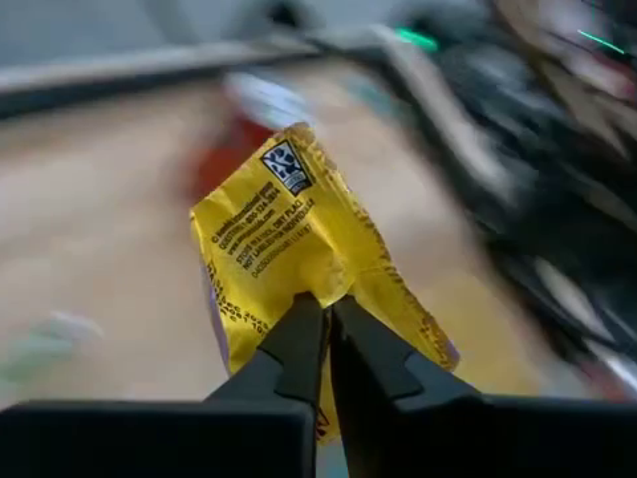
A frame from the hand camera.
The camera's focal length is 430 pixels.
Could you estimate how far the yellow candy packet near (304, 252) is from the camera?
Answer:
About 111 millimetres
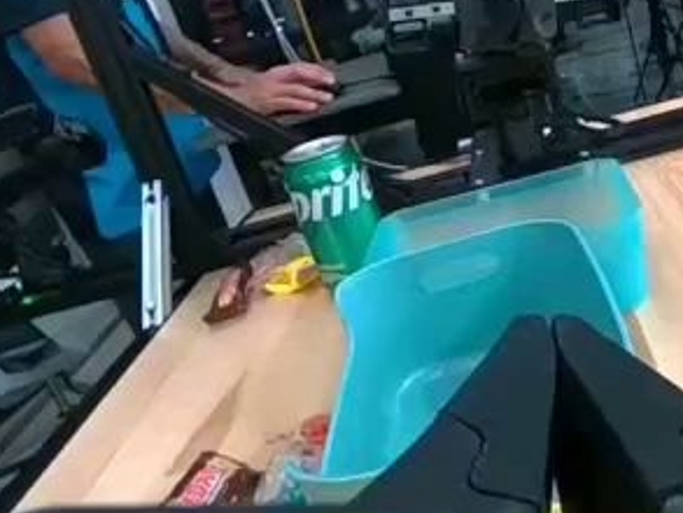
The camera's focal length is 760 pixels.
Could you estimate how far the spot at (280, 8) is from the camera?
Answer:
About 3789 millimetres
